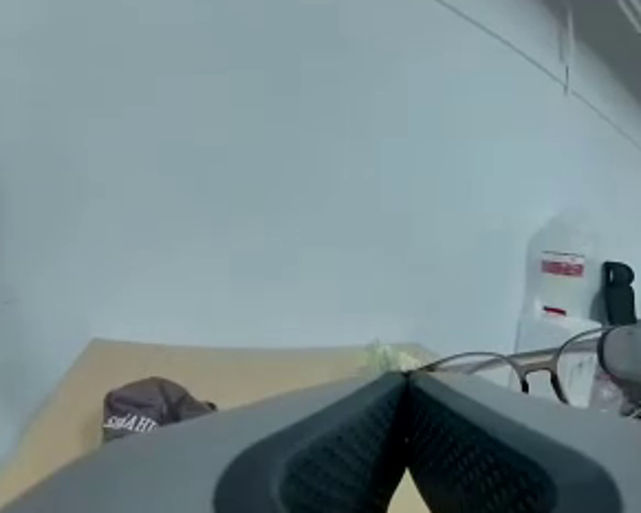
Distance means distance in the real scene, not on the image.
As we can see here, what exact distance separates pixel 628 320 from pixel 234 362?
272.2cm

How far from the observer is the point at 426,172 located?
4.167 ft

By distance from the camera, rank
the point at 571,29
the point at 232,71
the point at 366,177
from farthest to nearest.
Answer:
the point at 571,29, the point at 366,177, the point at 232,71

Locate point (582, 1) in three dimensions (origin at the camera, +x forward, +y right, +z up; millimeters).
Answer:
(1714, 2081, 2135)

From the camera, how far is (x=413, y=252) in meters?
1.273

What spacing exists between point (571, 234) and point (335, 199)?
125.1cm

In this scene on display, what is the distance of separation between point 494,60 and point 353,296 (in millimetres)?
1409

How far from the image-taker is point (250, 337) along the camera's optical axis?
1.060 meters

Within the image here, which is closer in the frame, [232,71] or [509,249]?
[232,71]

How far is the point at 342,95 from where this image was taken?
43.94 inches

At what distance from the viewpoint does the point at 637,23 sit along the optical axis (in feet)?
4.677

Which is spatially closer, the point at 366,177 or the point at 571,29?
the point at 366,177

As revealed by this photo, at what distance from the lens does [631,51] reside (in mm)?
2067

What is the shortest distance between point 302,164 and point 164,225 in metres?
0.463

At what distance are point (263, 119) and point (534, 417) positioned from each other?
1.099m

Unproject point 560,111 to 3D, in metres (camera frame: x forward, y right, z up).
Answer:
(1.628, 1.501, 0.920)

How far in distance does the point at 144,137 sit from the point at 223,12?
487 mm

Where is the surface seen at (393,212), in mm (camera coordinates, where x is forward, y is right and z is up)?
(1225, 270, 165)

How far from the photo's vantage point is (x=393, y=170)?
1.213 meters

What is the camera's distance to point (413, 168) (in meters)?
1.246

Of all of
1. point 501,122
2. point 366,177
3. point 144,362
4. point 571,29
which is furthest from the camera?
point 571,29

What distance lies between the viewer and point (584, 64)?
5.733 ft

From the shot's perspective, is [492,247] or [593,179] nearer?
[492,247]
